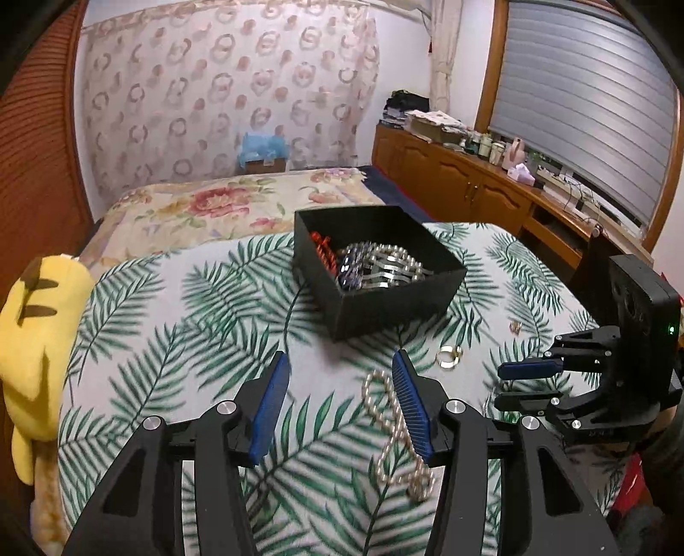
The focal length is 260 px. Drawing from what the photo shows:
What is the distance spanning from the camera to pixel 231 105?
4.695 ft

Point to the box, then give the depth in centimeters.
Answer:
[376, 274], 24.9 centimeters

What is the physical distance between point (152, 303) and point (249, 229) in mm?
674

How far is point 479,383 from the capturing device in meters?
0.200

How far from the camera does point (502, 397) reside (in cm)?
16.4

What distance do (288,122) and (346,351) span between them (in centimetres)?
205.9

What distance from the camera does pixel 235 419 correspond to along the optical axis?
2.73 inches

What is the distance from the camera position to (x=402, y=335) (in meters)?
0.231

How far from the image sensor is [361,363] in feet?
0.675

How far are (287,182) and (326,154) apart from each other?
98.7 centimetres

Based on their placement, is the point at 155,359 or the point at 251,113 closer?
the point at 155,359

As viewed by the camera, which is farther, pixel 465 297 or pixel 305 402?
pixel 465 297

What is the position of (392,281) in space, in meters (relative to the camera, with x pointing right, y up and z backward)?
(0.049, 0.010, -0.250)

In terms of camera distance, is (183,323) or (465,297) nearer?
(183,323)

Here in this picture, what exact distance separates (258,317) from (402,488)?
0.181 meters

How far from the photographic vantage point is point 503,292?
30.1 cm

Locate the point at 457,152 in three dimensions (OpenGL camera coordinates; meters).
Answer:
(0.754, 0.913, -1.434)

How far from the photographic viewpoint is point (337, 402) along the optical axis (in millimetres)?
179
